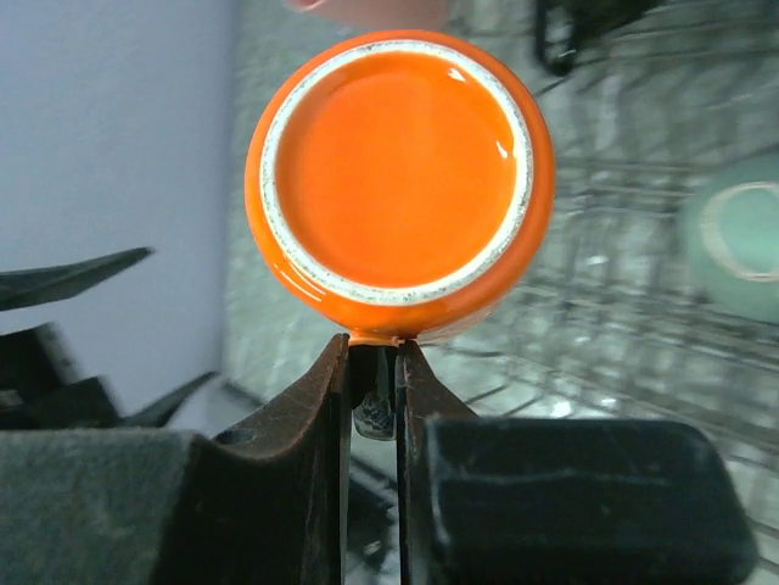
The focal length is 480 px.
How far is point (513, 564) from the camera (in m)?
0.030
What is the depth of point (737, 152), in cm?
29.2
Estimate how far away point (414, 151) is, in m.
0.123
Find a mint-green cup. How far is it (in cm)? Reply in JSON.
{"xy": [728, 224], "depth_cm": 23.8}
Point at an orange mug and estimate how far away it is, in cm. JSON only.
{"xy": [402, 157], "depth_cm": 12.3}
